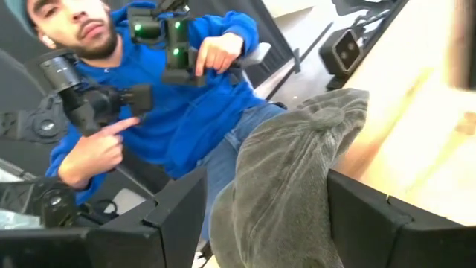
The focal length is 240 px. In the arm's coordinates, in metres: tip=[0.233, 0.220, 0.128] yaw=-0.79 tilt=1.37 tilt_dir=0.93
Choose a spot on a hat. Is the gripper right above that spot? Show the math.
Hat: at (290, 171)
Spot straight below the gripper: (266, 177)
Offset right in the image ≈ 0.011 m
Offset up in the image ≈ -0.001 m
Image right, in the arm's axes = (cos(yaw), sin(yaw)) = (cos(-0.79), sin(-0.79)) = (0.704, -0.710)
Image up, in the arm's axes = (-sin(yaw), cos(yaw)) = (0.710, 0.704)
Move = offset right × image right + offset up × image up = 0.011 × (0.704, -0.710) + (-0.001) × (0.710, 0.704) = (0.007, -0.009) m
Goal = tip + move = (0.233, 0.220) + (0.007, -0.009) = (0.240, 0.211) m
Length of the move = √(0.007² + (-0.009)²) = 0.011 m
Lined up (within 0.02 m)? 0.011 < 0.02, so yes
